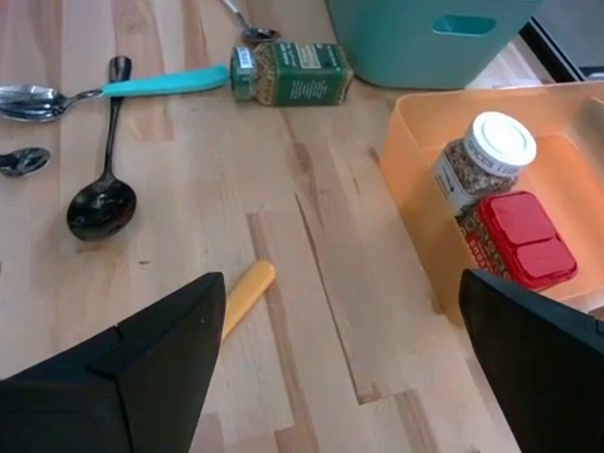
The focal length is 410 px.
Prompt: Would the jar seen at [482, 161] get closer to the centre if the camera's view shifted left?
Response: No

Prompt: To grab the metal spoon seen at [23, 102] from the side while staying clear of the jar, approach from its right or left side, camera's view?
Response: Left

